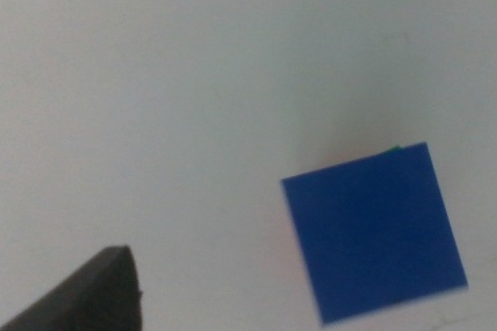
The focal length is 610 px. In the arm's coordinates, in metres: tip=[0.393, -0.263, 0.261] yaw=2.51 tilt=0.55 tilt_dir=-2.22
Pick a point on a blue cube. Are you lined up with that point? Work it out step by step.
Blue cube: at (372, 230)
Going straight down, the gripper lands at: (328, 259)
Offset right in the picture ≈ 0.016 m
Offset up in the picture ≈ 0.009 m
Picture right, in the arm's axes = (cos(yaw), sin(yaw)) = (cos(2.51), sin(2.51)) = (-0.807, 0.590)
Picture up, in the arm's axes = (-sin(yaw), cos(yaw)) = (-0.590, -0.807)
Move = offset right × picture right + offset up × picture up = 0.016 × (-0.807, 0.590) + 0.009 × (-0.590, -0.807) = (-0.018, 0.002) m
Goal = tip + move = (0.393, -0.263) + (-0.018, 0.002) = (0.375, -0.261) m
Length of the move = √((-0.018)² + 0.002²) = 0.018 m
Lined up (within 0.02 m)? 0.018 < 0.02, so yes
